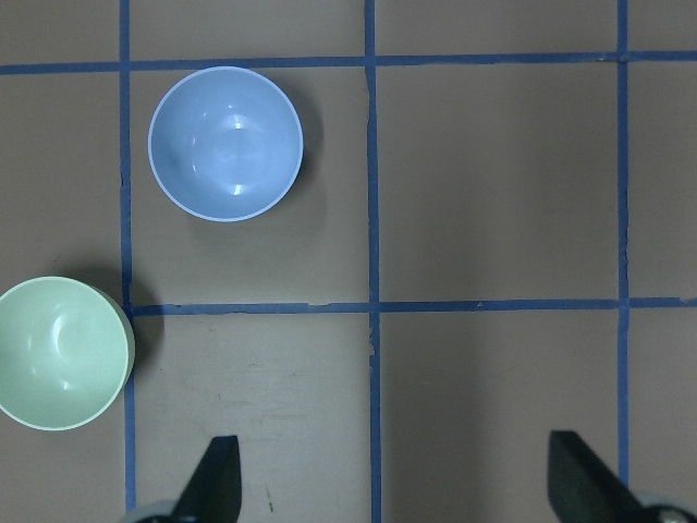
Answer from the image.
The blue bowl @ x=225, y=131 width (millimetres)? -> Something like 135 millimetres.
Range to the blue bowl @ x=225, y=131 (millimetres)? -> The depth is 487 millimetres.
